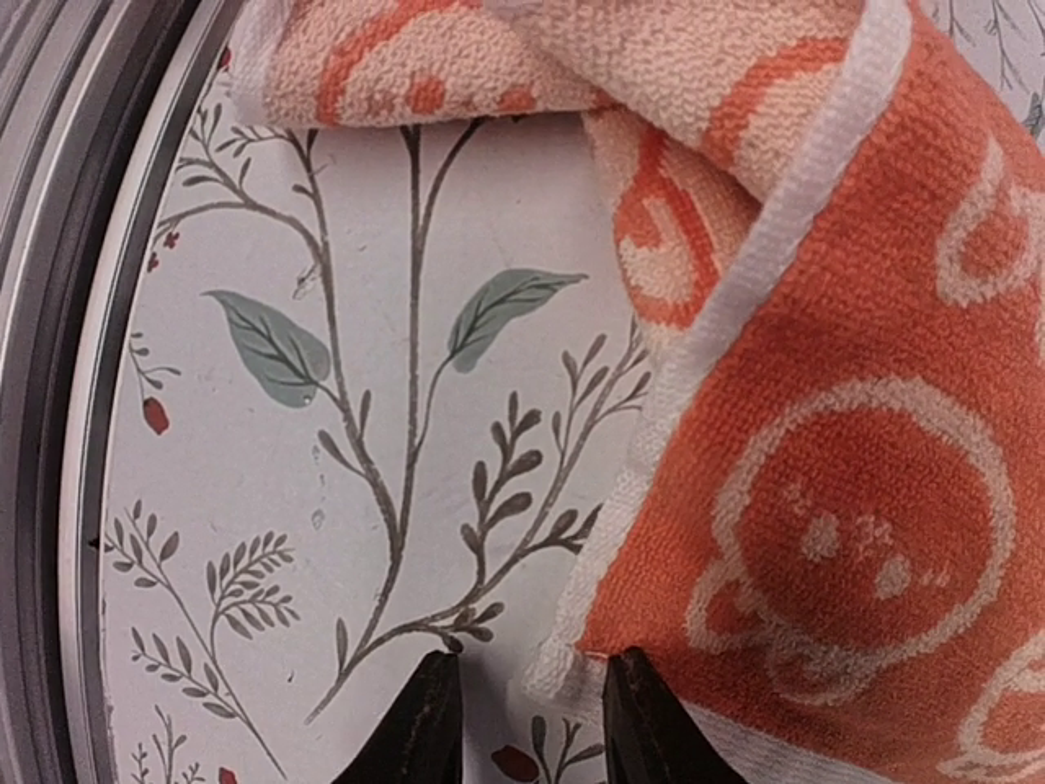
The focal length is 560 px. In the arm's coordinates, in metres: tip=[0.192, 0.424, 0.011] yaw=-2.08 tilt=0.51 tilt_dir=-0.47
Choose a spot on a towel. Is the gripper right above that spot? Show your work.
Towel: pixel (818, 538)
Spot straight below the gripper: (532, 671)
Gap right in the picture ≈ 0.043 m
Gap up in the picture ≈ 0.028 m
Picture right, in the arm's axes = (cos(yaw), sin(yaw)) = (cos(-2.08), sin(-2.08)) = (-0.487, -0.873)
Picture up, in the arm's axes = (-sin(yaw), cos(yaw)) = (0.873, -0.487)
Move = gap right · picture right + gap up · picture up = 0.043 · (-0.487, -0.873) + 0.028 · (0.873, -0.487) = (0.004, -0.051) m
Target = tip + move = (0.192, 0.424) + (0.004, -0.051) = (0.196, 0.373) m
Distance to move = √(0.004² + (-0.051)²) = 0.051 m
Lined up (within 0.02 m)? 0.051 ≥ 0.02, so no
